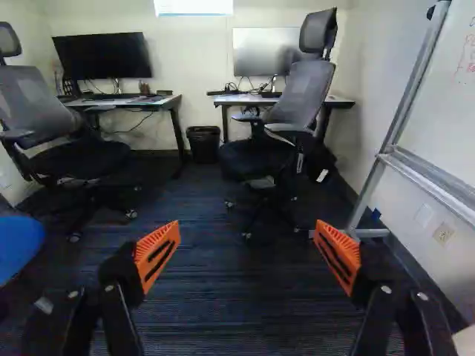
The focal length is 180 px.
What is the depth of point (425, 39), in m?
0.606
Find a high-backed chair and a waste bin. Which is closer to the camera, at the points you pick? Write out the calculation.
High-backed chair: at (298, 96), depth ≈ 99.9 cm
Waste bin: at (202, 144), depth ≈ 203.8 cm
Depths: 99.9 < 203.8
Closer: high-backed chair
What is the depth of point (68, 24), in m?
1.556
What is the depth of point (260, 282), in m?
0.984
